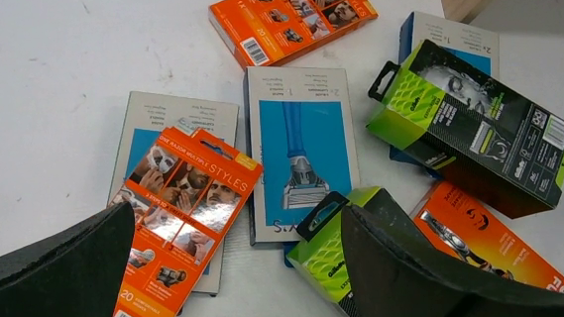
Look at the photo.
### Imagine arms parked at each side of the frame. Which arm, right or left, would need to stretch more to reach the box seen at 490,141?
a: right b: left
b: left

### If the gripper needs to retreat from the orange pack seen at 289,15, does it go left or right from the camera's viewpoint?
a: left b: right
a: left

### From the camera's perspective, if the gripper moves sideways to knock the orange pack aside, is the gripper side farthest from the orange pack its right or left?
a: left b: right
a: left

